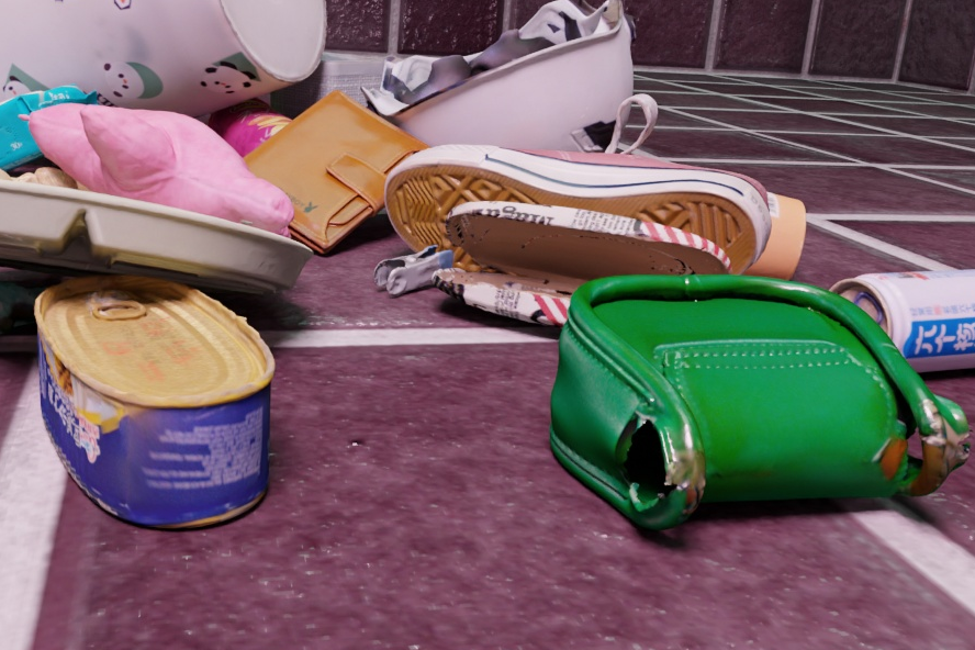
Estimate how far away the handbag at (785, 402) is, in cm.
39.0
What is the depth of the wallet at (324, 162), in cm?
73.1
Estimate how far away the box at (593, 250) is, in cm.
56.3
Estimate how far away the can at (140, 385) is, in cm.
39.0
